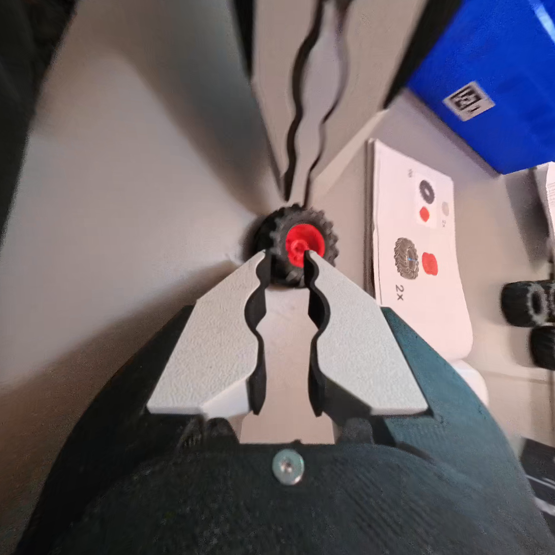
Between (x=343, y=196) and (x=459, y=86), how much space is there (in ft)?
0.584

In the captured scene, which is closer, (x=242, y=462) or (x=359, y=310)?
(x=242, y=462)

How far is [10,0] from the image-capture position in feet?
0.426

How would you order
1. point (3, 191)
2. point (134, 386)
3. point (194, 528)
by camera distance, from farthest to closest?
point (3, 191) → point (134, 386) → point (194, 528)

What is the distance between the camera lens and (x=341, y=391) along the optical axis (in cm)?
6.7

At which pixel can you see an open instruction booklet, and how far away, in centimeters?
(419, 268), 25.1 centimeters

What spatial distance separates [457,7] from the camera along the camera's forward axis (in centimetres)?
9.3

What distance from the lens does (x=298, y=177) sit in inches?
8.08

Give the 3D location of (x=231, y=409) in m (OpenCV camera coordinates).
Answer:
(-0.012, 0.034, 0.070)

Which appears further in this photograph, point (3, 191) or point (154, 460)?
point (3, 191)

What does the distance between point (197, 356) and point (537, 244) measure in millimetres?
508

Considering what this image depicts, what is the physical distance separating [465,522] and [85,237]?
17.5cm

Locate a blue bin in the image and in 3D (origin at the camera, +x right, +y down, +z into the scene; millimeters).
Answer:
(523, 58), at (208, -184, 221)

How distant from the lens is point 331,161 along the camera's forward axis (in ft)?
0.453

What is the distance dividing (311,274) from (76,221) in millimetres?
123

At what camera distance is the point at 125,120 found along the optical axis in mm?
157

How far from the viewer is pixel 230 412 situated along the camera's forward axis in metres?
0.071

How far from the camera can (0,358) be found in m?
0.126

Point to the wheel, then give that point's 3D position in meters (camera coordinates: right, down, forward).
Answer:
[300, 239], at (0.016, -0.024, 0.175)

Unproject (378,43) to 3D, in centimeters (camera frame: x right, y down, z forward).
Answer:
(4.0, -9.2, 10.6)
